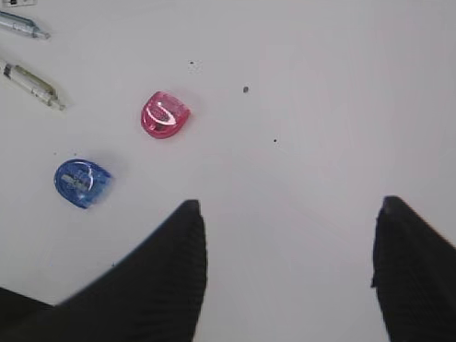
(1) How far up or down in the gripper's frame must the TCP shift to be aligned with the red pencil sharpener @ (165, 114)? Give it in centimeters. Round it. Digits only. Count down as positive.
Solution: 10
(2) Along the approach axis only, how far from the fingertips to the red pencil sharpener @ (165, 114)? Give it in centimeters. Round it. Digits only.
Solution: 28
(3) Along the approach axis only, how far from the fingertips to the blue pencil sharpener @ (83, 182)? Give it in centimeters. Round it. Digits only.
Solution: 24
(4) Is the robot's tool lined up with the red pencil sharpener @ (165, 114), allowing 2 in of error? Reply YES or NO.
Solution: NO
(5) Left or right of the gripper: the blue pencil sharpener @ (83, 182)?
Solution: left
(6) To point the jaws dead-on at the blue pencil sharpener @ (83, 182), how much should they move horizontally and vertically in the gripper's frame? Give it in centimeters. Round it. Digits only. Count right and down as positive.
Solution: (-17, 14)
